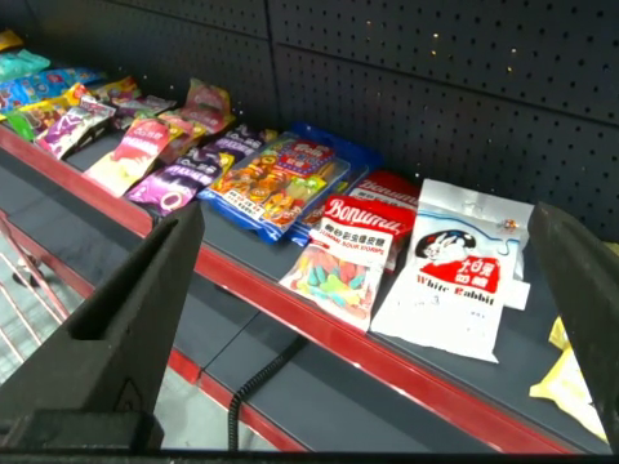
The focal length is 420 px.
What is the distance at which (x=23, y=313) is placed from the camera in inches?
46.78

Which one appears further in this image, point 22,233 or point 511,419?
point 22,233

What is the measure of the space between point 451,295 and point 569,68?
0.294 metres

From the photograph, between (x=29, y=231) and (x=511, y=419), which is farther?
(x=29, y=231)

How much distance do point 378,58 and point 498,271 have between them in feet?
1.127

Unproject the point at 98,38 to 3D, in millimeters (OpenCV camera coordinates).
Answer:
(-488, -452, 1018)

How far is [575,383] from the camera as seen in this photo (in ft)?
1.336

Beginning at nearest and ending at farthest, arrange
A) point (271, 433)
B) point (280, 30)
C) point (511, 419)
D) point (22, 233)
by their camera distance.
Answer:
1. point (511, 419)
2. point (280, 30)
3. point (271, 433)
4. point (22, 233)

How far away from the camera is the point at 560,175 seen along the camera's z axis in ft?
1.797

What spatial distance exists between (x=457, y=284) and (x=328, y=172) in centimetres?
27.5

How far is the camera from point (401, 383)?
0.470 m

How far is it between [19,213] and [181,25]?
87.9 centimetres

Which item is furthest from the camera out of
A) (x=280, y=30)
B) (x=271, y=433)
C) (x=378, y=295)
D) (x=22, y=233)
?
(x=22, y=233)

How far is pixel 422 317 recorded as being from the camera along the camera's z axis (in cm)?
47.9

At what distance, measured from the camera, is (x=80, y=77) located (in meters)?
1.026

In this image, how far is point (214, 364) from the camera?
937 mm

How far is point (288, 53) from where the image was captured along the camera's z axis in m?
0.703

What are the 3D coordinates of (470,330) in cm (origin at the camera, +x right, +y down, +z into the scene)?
(18.0, 11.0, 46.2)

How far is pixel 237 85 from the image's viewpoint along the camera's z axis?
0.824 m

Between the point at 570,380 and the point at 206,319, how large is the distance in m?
0.788

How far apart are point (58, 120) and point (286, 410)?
2.381ft

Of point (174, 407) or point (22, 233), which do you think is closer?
point (174, 407)

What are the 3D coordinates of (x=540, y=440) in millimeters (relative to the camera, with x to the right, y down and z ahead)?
(228, 205, 402)
